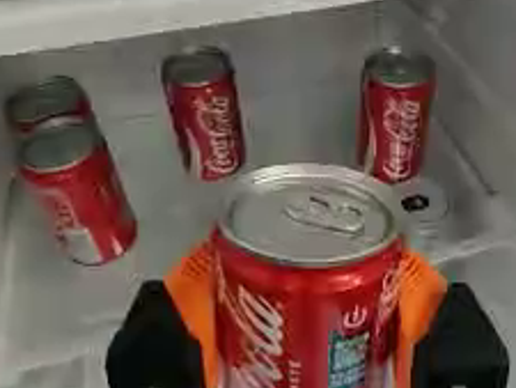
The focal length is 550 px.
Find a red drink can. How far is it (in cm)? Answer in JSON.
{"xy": [53, 99], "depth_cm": 39.7}
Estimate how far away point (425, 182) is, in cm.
48.6
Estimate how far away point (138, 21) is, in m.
0.217
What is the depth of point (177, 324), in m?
0.152
